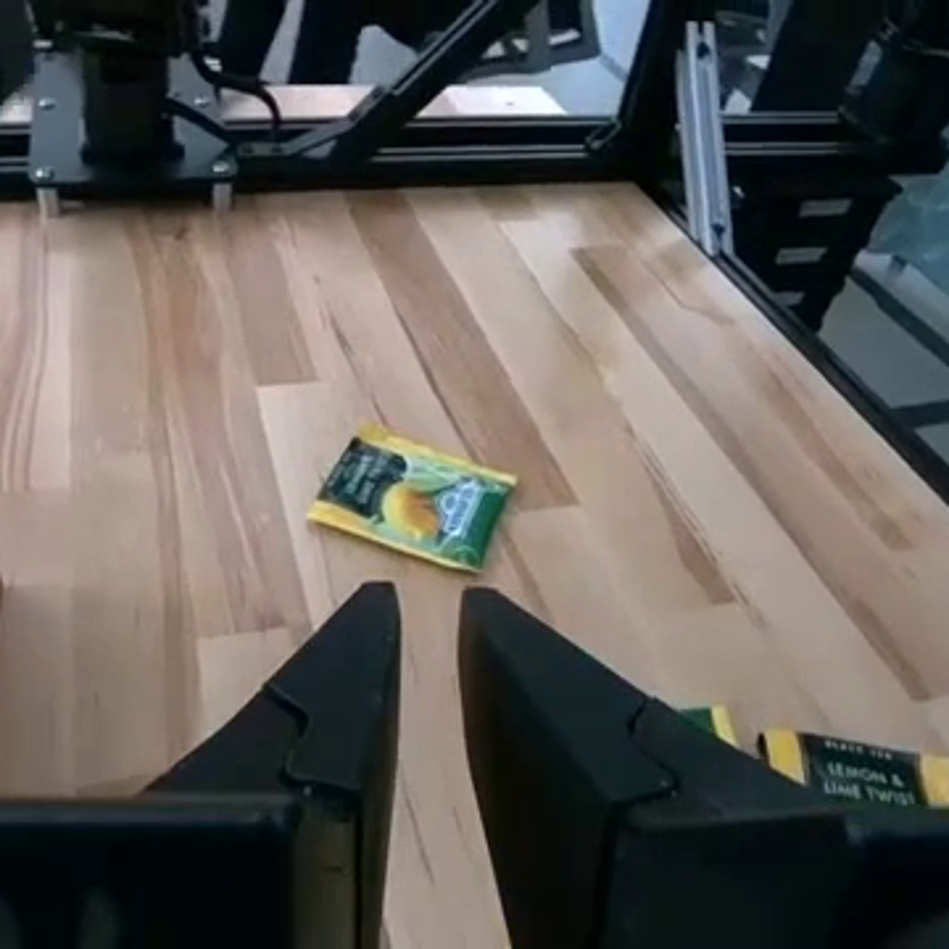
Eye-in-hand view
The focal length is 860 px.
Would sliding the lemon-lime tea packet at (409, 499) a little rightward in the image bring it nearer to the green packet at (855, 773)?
yes

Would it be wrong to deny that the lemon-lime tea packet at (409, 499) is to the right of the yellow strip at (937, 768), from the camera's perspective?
no

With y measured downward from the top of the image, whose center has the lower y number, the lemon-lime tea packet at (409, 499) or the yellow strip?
the lemon-lime tea packet

